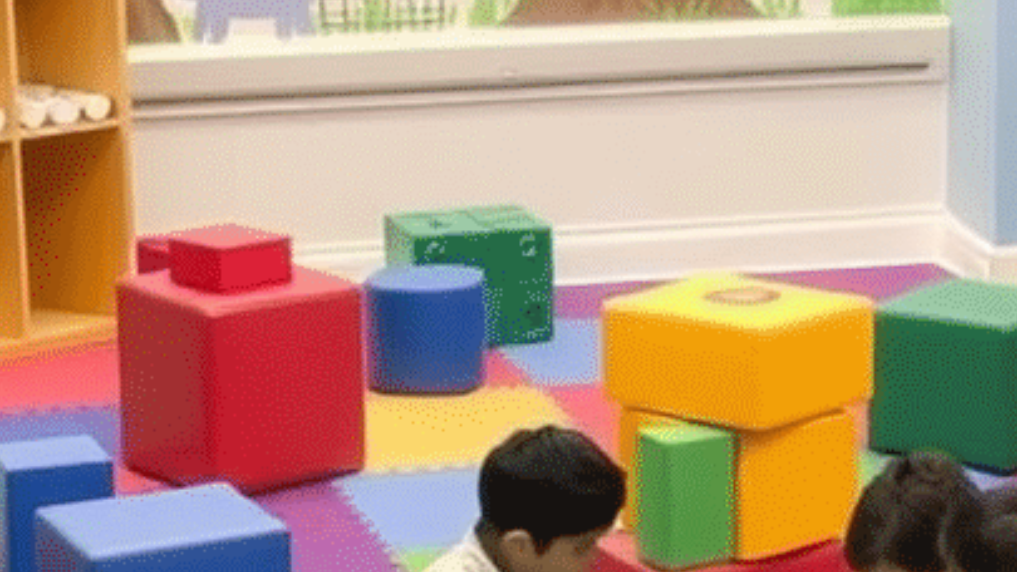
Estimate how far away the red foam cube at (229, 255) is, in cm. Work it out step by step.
Edge pixels: (165, 258), (292, 258)
Physical size: about 31.7 cm
Size in pixels = 292 - 165 = 127 px
Focal length: about 3410 px
Distance = focal length * physical size / size in pixels = 3410 * 31.7 / 127 = 851.2 cm
